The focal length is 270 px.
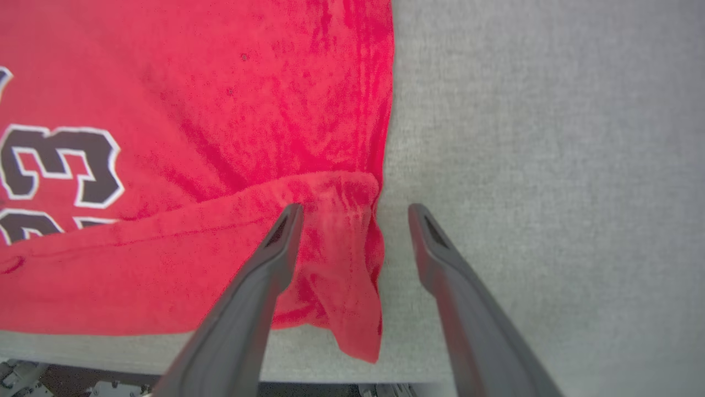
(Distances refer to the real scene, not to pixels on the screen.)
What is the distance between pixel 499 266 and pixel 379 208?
0.07 meters

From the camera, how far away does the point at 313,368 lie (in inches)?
5.39

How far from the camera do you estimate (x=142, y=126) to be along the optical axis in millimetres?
133

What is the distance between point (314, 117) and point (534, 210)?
117 mm

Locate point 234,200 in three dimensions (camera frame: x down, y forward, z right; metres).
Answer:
(0.003, 0.131, -0.056)

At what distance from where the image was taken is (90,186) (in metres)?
0.14

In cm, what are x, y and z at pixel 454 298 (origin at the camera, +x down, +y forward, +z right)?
(2.7, 7.0, 2.7)

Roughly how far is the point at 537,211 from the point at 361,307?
0.10 metres

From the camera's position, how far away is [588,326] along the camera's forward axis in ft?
0.43

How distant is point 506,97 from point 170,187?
6.81 inches

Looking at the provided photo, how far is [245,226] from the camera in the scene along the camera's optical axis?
13.1 centimetres

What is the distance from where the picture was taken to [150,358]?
0.15 meters

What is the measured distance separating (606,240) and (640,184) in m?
0.03

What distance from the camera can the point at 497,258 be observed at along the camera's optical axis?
132 mm

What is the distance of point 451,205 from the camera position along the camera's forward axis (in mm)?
132

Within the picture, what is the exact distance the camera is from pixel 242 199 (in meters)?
0.13

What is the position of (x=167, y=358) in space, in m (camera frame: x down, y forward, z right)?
(0.091, 0.145, -0.102)

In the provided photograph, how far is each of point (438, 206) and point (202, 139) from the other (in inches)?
4.76
